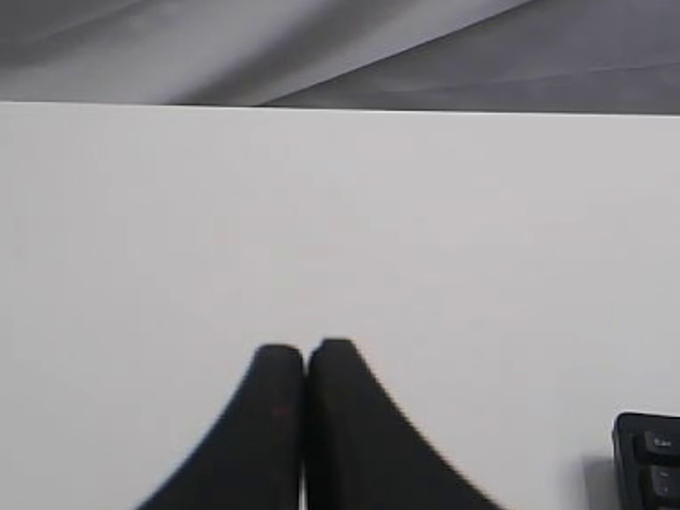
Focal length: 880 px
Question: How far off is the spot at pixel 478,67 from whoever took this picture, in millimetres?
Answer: 1143 millimetres

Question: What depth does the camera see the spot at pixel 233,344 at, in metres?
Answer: 0.439 metres

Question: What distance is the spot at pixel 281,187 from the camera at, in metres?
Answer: 0.564 metres

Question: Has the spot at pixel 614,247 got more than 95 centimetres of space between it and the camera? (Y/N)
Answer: N

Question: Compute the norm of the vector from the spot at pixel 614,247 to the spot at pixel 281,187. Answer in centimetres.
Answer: 20.4 centimetres

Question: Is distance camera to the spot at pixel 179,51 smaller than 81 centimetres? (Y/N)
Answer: N

